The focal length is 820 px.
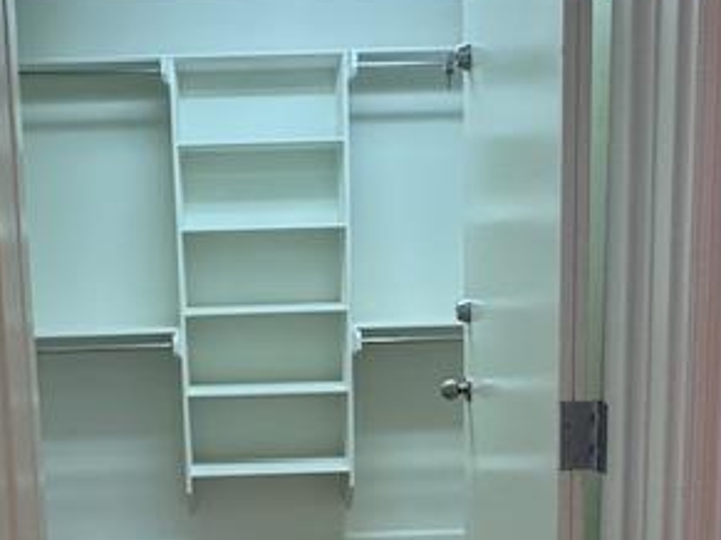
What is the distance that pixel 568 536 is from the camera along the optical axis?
4.61ft

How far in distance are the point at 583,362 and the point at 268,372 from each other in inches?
85.0

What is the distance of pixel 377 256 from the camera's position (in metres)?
3.49

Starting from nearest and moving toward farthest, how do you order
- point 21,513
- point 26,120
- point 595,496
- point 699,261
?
point 21,513
point 699,261
point 595,496
point 26,120

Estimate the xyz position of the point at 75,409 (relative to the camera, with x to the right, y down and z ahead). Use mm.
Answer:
(-1213, 595, 3306)

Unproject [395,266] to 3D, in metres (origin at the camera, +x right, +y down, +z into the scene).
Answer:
(0.13, 0.00, 3.50)

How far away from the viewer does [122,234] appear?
10.9 feet

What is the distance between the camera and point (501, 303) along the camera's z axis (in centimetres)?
176

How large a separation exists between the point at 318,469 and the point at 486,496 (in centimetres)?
148

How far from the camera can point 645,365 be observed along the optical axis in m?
1.24

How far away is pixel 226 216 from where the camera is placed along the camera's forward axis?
3.33m

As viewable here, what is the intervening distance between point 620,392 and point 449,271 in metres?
2.24

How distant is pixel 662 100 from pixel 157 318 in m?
2.52

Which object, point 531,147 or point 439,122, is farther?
point 439,122

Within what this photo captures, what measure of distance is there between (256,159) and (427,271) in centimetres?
85

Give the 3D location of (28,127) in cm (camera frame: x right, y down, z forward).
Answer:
(-133, -57, 320)

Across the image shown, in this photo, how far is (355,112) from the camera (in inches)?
136

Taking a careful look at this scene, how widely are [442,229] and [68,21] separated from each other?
1.71 meters

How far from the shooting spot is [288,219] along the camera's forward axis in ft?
11.0

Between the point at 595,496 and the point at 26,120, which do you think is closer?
the point at 595,496

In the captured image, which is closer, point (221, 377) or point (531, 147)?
point (531, 147)

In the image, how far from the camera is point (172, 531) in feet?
11.0

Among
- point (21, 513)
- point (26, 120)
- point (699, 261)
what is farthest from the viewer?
point (26, 120)
